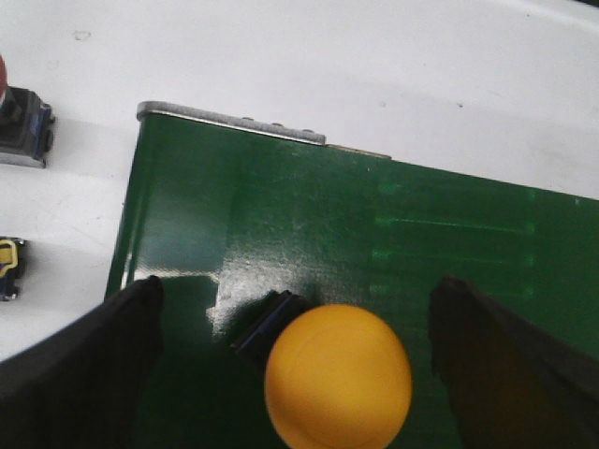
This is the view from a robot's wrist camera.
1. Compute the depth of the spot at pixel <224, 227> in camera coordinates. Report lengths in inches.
It's roughly 7.4 in from the lens.
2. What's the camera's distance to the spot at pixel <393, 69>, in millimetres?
Estimated at 302 mm.
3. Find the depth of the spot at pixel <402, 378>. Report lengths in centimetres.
Looks like 12.9 cm.
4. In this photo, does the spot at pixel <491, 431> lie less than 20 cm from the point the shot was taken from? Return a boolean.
True
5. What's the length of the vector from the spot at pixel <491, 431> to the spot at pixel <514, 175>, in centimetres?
Around 24.9 cm, point to point.
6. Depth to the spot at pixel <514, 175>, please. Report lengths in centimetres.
Estimated at 30.8 cm.
